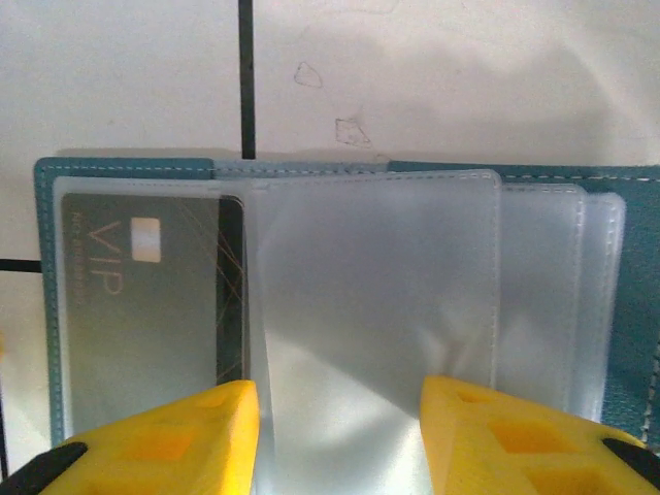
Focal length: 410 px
Question: Along the viewing direction, how far away is the grey VIP credit card at (x=152, y=332)? In centimetres, please. Leave out the unit.
Answer: 11

Question: sideways move needed to align with the grey VIP credit card at (x=152, y=332)? In centimetres, please.
Answer: 5 left

